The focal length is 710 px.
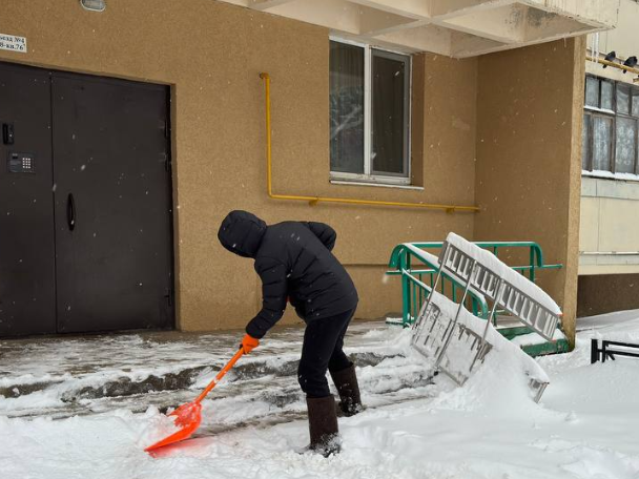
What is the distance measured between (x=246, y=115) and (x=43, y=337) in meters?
2.90

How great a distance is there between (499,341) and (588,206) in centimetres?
399

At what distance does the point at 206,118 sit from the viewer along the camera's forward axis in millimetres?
7062

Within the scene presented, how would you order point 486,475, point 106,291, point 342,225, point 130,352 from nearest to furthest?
1. point 486,475
2. point 130,352
3. point 106,291
4. point 342,225

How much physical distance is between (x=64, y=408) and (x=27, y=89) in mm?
3031

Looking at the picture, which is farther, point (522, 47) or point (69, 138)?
point (522, 47)

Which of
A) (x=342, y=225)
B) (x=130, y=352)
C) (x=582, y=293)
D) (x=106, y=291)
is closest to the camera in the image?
(x=130, y=352)

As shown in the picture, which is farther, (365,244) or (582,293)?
(582,293)

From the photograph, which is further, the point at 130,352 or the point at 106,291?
the point at 106,291

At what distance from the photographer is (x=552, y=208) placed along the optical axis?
8.18 meters

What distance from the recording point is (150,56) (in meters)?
6.72

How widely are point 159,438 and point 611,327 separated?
8392 millimetres

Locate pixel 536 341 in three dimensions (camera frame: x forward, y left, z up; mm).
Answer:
(7571, -2349, -1110)

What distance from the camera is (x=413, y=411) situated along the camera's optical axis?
212 inches

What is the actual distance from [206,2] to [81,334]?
11.1 ft

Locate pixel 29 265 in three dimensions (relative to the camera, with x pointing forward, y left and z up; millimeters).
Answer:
(6198, 2481, -225)

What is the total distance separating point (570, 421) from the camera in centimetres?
524

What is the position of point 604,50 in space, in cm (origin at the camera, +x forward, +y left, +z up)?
(946, -382, 252)

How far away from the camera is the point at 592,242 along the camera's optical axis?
9111 millimetres

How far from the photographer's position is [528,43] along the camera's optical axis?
8.03 m

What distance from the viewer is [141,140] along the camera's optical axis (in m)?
6.81

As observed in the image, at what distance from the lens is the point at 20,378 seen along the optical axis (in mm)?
4415

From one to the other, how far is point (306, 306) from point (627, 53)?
7.53m
